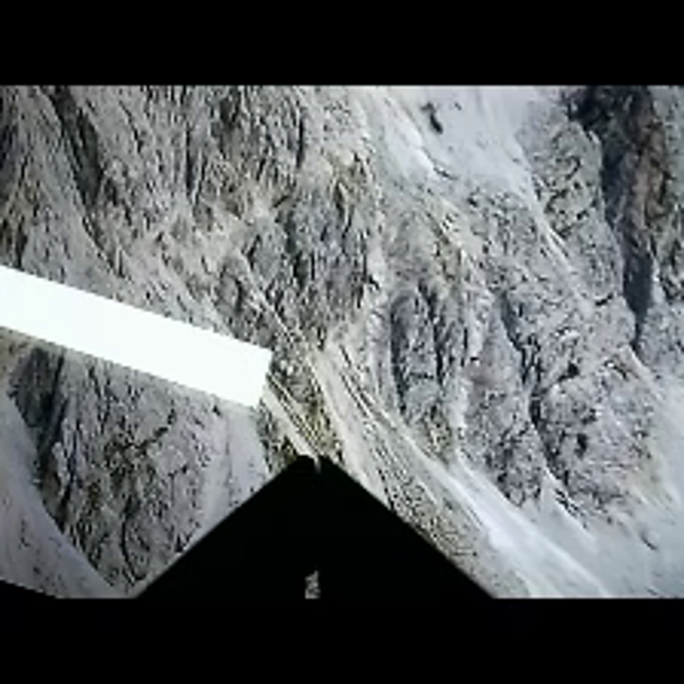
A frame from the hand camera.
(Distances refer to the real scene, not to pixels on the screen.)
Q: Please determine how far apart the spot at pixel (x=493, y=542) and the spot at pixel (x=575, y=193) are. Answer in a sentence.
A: Between the spot at pixel (x=493, y=542) and the spot at pixel (x=575, y=193), the distance is 7.2 in.
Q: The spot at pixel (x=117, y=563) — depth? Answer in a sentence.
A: From the viewpoint of this photo, the spot at pixel (x=117, y=563) is 15.9 in away.
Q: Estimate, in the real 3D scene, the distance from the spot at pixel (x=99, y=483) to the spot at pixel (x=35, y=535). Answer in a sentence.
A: The distance separating the spot at pixel (x=99, y=483) and the spot at pixel (x=35, y=535) is roughly 2.0 in.
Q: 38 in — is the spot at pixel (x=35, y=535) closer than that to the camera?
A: yes
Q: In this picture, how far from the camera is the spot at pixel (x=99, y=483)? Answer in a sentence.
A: From the viewpoint of this photo, the spot at pixel (x=99, y=483) is 15.8 in away.
